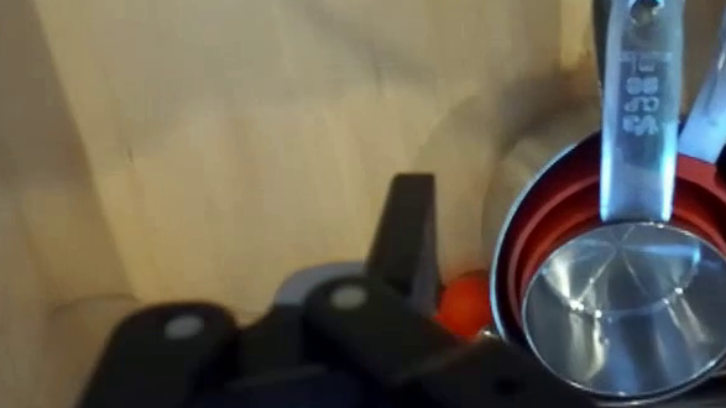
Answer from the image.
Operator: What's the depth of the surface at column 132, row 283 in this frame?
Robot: 31.3 centimetres
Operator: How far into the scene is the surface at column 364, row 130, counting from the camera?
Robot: 29.3 centimetres
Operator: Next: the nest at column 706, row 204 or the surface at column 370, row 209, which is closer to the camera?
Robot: the nest at column 706, row 204
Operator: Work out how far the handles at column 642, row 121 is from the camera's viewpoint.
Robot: 23.2 centimetres
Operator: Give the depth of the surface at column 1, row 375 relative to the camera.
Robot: 27.4 centimetres
